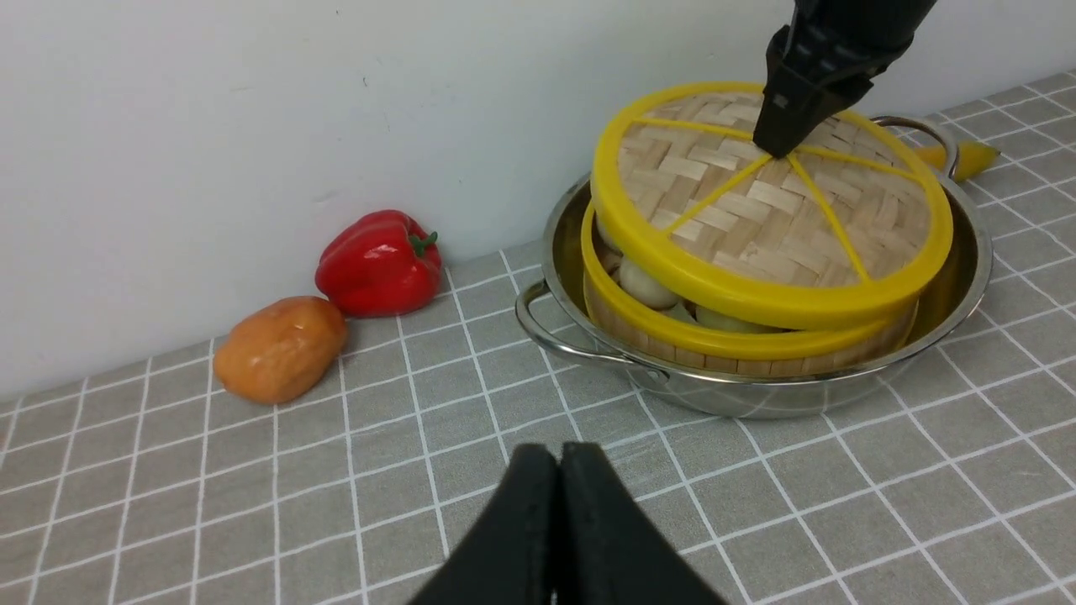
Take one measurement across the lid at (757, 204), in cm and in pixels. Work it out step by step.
True size ≈ 20.6 cm
Opposite edges: (595, 157), (945, 259)
Size in the image = √((945 - 595)² + (259 - 157)²) = 365 px
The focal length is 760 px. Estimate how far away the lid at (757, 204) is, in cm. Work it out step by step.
Depth = focal length × true size / size in the image = 760 × 20.6 / 365 = 42.9 cm
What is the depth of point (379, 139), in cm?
54.5
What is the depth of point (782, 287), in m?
0.41
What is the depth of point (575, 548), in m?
0.09
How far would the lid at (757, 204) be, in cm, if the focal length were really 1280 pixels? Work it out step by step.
Depth = focal length × true size / size in the image = 1280 × 20.6 / 365 = 72.2 cm
